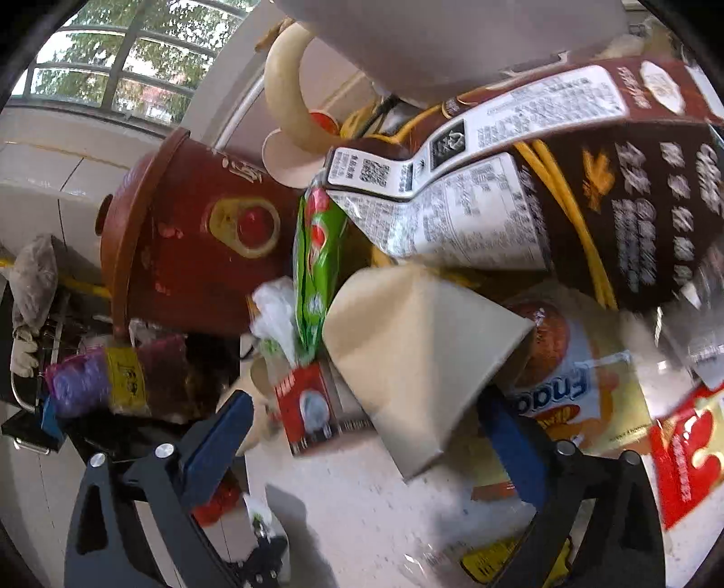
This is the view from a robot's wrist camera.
**does pixel (188, 402) sit further than 1000 mm away from the lens
Reply YES or NO.**
NO

**When you look at this picture and think about how far things are from the camera, which would you say is nearer, pixel (225, 132) or pixel (386, 122)?**
pixel (386, 122)

**Using depth, how far is pixel (225, 132) from pixel (441, 469)?**
432 mm

**Check whether pixel (200, 222) lies at a greater depth than pixel (419, 237). Reply YES or NO.**
YES

**i need the depth for pixel (267, 364)**
217 mm

**Estimate the distance from the camera to pixel (441, 469).**
134 mm

**Please compute the straight-line distance between pixel (188, 402) and pixel (386, 122).**
622 mm

